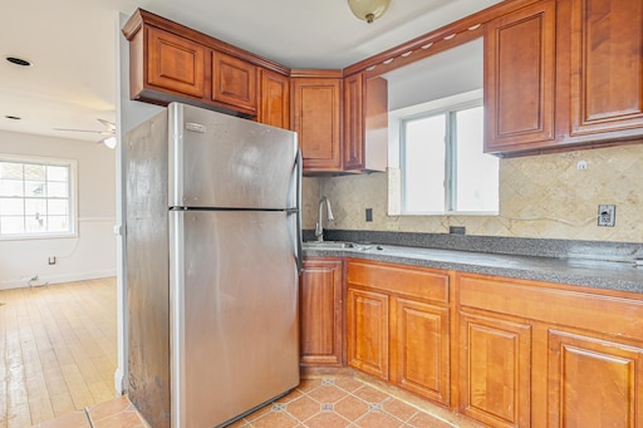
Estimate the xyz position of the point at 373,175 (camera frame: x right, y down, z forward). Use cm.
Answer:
(45, -33, 296)

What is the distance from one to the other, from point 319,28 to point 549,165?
1.66 meters

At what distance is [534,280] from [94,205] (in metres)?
6.63

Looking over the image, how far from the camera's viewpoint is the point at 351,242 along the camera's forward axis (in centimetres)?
297

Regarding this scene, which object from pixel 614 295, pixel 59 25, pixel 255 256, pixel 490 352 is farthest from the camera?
pixel 59 25

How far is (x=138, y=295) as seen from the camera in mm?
1996

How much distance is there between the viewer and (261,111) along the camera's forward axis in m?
2.62

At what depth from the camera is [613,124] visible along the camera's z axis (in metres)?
1.56

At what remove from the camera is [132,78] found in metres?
2.19

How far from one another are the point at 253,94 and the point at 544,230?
2.14 m

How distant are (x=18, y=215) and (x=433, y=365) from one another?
6.40 metres

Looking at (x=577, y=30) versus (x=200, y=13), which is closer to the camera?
(x=577, y=30)

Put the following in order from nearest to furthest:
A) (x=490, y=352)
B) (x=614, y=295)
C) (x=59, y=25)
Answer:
1. (x=614, y=295)
2. (x=490, y=352)
3. (x=59, y=25)

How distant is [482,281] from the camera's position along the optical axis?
168 cm

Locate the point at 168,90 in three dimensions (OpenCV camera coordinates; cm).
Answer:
(-91, -74, 213)

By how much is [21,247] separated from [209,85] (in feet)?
16.6

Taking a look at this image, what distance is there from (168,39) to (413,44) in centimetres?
155

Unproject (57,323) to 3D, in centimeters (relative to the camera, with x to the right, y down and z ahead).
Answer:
(-273, 114, 369)

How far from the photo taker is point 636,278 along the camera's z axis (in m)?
1.33

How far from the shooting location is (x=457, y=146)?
104 inches

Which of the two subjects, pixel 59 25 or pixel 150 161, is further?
pixel 59 25

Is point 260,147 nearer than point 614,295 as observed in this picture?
No

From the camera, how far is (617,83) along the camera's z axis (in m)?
1.55
